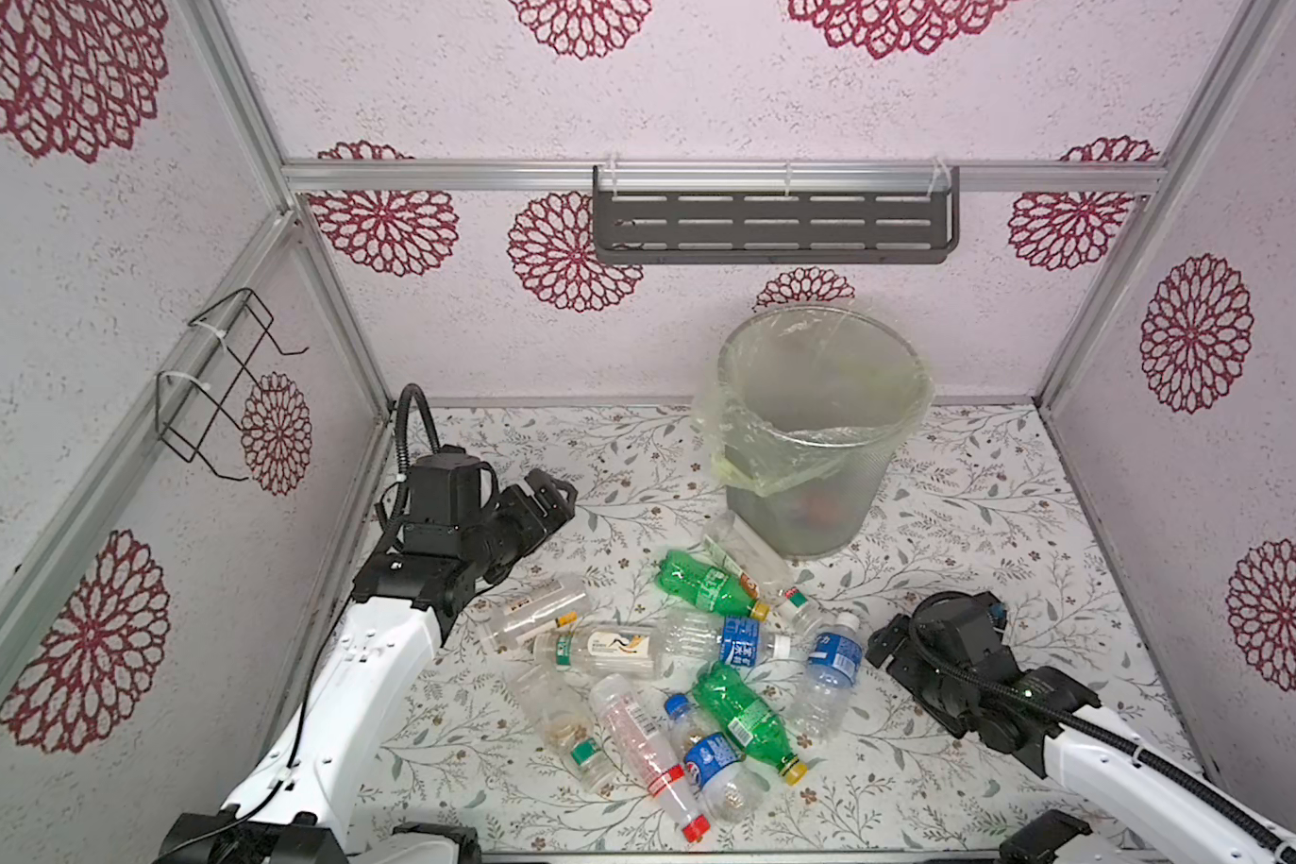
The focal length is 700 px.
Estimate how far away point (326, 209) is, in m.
0.995
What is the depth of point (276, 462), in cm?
97.1
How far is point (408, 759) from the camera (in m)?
0.849
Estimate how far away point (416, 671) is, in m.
0.544
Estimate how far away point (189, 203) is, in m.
0.795
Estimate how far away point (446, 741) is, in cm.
86.6
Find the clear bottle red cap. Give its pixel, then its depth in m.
(635, 720), 0.827 m
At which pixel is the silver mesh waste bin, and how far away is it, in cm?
(814, 426), 81.2 cm
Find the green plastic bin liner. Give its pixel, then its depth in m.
(770, 421), 0.820 m
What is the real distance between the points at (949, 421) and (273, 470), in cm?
105.6
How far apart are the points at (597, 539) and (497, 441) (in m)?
0.273
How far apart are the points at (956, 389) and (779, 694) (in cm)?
67.8
